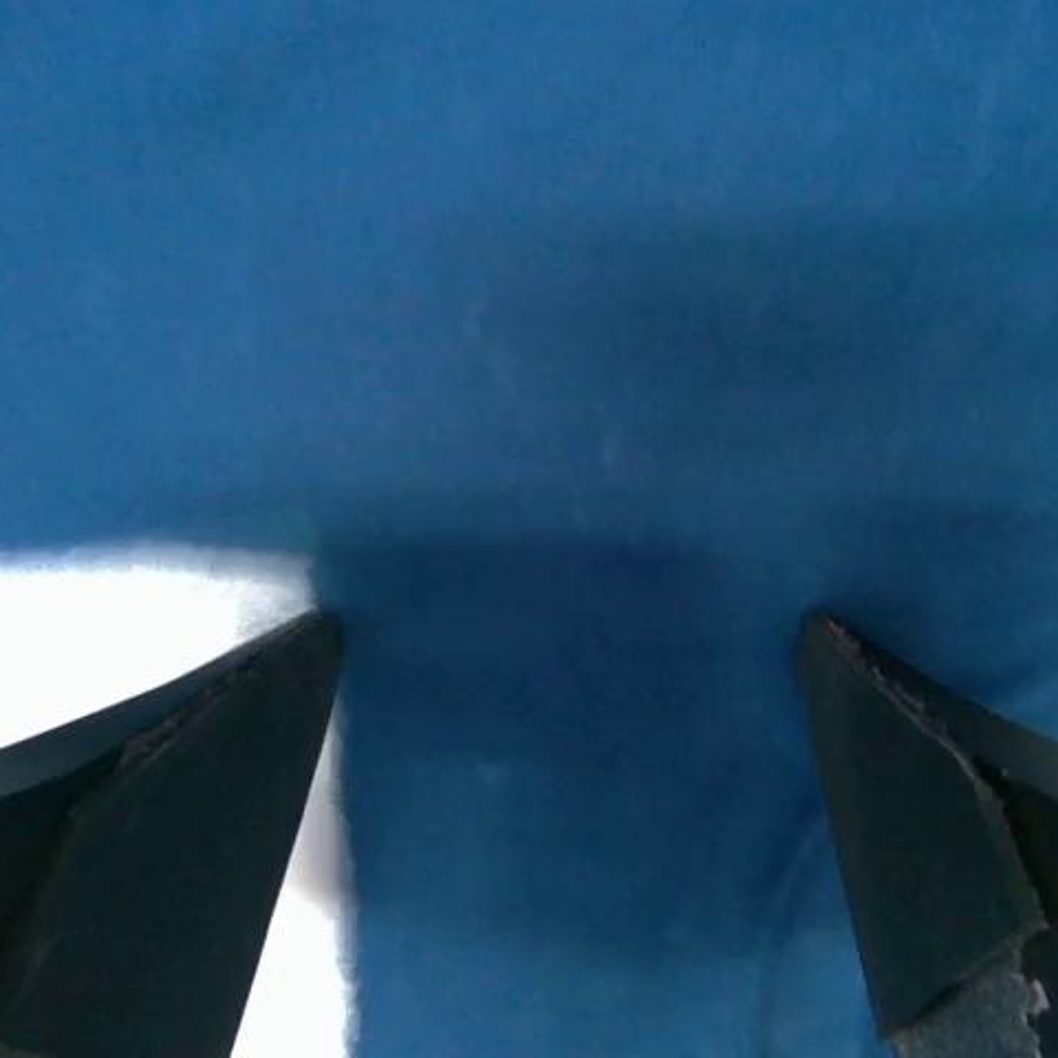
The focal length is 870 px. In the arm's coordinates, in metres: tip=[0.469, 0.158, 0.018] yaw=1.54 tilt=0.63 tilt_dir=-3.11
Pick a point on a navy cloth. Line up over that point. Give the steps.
Navy cloth: pixel (635, 331)
Where the gripper would land: (568, 638)
Offset right in the image: about 0.011 m
Offset up in the image: about 0.051 m
Image right, in the arm's axes = (cos(yaw), sin(yaw)) = (cos(1.54), sin(1.54)) = (0.031, 1.000)
Image up, in the arm's axes = (-sin(yaw), cos(yaw)) = (-1.000, 0.031)
Move = offset right * image right + offset up * image up = 0.011 * (0.031, 1.000) + 0.051 * (-1.000, 0.031) = (-0.051, 0.013) m
Target = tip + move = (0.469, 0.158) + (-0.051, 0.013) = (0.418, 0.171) m
Distance to move = sqrt((-0.051)^2 + 0.013^2) = 0.053 m
Lined up before moving (within 0.02 m)? 0.053 >= 0.02, so no
